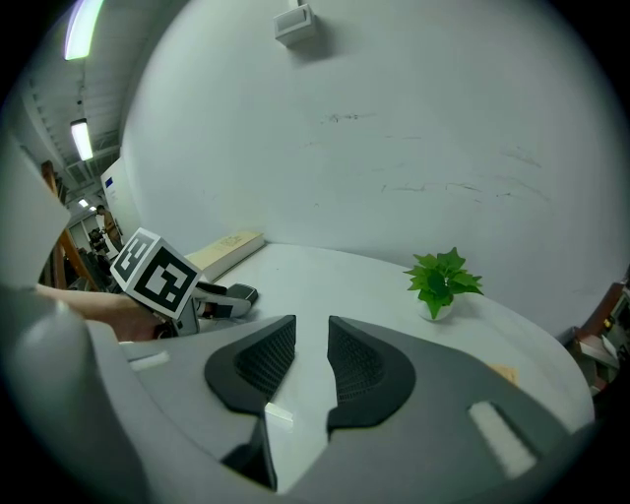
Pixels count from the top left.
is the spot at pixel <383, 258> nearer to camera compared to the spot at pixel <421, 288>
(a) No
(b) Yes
a
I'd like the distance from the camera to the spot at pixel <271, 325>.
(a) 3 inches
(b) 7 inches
a
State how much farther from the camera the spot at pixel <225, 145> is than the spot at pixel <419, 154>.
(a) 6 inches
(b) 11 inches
a
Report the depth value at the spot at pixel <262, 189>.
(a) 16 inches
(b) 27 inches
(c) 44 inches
a
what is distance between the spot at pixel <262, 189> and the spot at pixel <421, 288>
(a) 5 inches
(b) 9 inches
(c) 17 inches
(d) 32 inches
c
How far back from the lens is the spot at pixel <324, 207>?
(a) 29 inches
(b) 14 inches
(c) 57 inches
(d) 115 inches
b
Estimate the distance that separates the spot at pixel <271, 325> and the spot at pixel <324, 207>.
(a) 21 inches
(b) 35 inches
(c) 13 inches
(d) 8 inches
c
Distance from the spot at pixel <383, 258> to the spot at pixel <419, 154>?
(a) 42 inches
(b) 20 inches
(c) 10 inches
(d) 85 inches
c
